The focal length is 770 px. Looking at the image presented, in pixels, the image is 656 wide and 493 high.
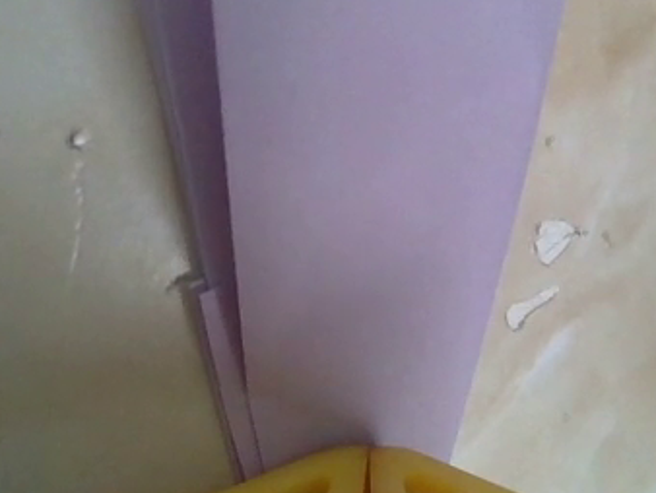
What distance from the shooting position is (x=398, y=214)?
8.7 cm

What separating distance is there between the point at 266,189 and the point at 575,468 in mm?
77

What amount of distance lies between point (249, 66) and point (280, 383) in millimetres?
35

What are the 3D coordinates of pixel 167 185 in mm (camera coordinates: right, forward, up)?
(-16, 75, 6)

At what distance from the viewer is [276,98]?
0.07m

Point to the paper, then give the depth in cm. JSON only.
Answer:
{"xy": [371, 123], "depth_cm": 8.0}

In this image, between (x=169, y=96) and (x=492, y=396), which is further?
(x=492, y=396)

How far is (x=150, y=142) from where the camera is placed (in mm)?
73

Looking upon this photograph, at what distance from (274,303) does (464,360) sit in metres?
0.03

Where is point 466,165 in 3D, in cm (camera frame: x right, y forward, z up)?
(1.6, 9.0, 1.0)

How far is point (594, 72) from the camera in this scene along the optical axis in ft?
0.35

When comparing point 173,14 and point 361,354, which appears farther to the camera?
point 361,354

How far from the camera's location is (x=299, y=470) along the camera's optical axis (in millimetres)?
85

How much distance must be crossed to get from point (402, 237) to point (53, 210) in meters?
0.04

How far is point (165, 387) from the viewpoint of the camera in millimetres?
79

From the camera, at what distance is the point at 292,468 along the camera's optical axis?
85 millimetres

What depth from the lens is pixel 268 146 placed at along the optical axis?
2.95 inches
